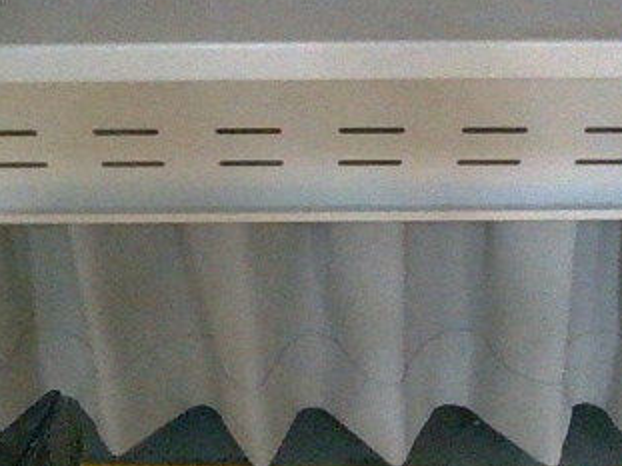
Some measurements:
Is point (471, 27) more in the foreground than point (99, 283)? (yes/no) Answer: Yes.
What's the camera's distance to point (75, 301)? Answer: About 74.6 centimetres.
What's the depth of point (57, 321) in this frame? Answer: About 74.3 centimetres.
